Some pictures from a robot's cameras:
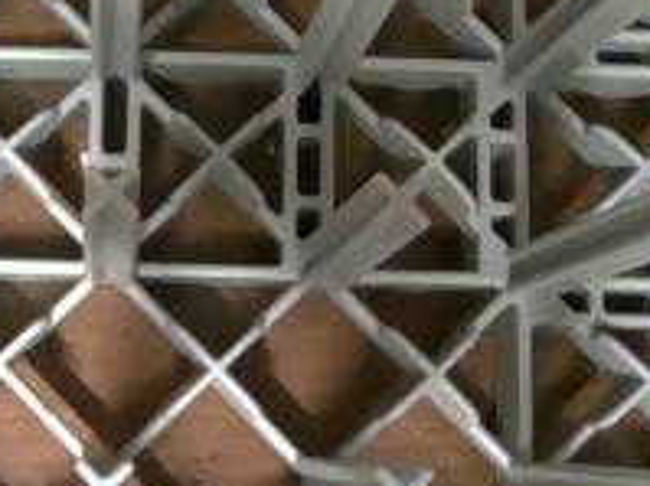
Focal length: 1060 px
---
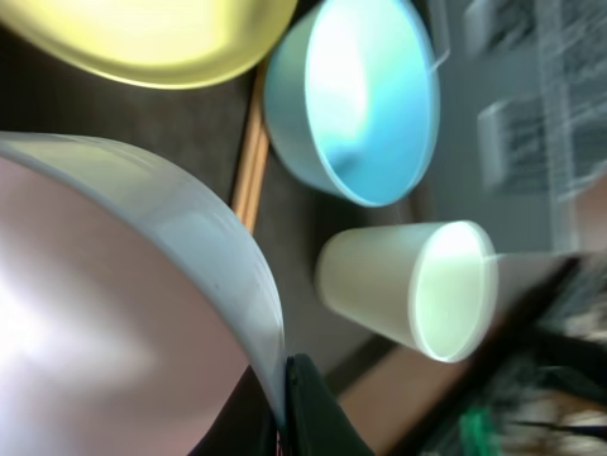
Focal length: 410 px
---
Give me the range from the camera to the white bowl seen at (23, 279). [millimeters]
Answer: 126 mm.
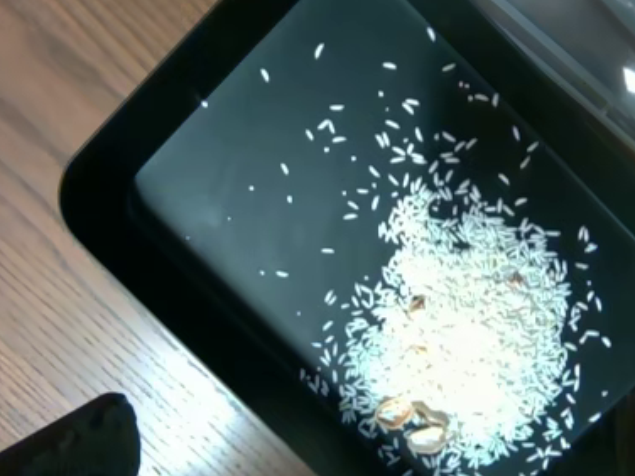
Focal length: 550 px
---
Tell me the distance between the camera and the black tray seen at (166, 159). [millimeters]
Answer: 277 mm.
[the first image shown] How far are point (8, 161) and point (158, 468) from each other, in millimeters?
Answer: 89 mm.
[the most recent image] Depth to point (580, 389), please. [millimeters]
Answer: 261 mm.
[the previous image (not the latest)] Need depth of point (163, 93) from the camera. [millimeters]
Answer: 205 mm.
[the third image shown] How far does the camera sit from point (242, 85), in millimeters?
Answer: 267 mm.
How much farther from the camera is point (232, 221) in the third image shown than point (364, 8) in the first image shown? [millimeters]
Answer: 37 mm.
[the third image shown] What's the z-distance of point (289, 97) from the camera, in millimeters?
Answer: 265 mm.
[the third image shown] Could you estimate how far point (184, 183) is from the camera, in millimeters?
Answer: 277 mm.
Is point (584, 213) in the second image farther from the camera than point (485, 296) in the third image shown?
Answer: Yes.
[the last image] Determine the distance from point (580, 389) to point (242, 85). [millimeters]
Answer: 223 mm.
